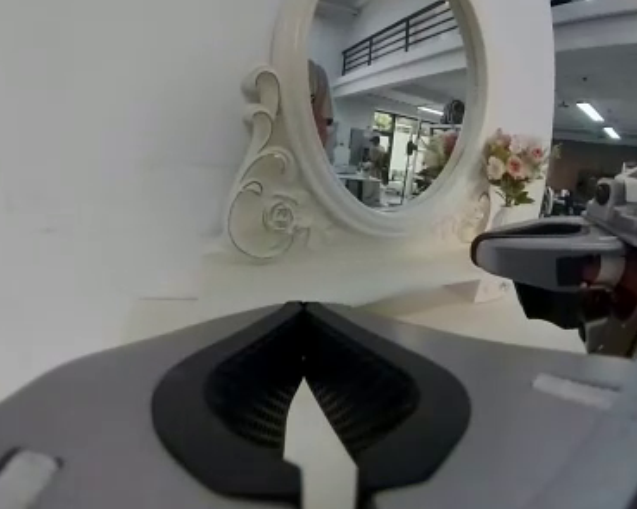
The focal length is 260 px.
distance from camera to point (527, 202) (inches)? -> 20.6 inches
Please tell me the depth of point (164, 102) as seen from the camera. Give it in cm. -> 31.0 centimetres
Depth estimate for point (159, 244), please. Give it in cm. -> 40.3 centimetres
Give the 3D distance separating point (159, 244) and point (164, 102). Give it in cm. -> 23.6 centimetres
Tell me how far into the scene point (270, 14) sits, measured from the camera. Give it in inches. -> 11.6 inches
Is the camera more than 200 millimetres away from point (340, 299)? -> Yes
